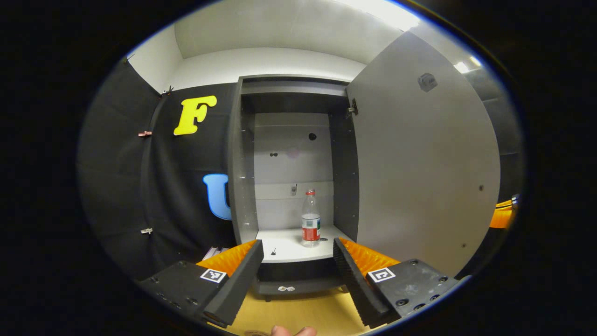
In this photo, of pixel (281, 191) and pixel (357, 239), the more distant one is pixel (281, 191).
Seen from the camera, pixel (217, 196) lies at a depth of 0.725 m.
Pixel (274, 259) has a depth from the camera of 0.360 m.
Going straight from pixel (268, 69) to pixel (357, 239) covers 1.310 m.
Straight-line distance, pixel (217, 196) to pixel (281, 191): 0.389 m.
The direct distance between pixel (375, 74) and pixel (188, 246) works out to 1.286 m.
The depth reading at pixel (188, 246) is 0.640 m.
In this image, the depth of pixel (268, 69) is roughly 0.899 m.
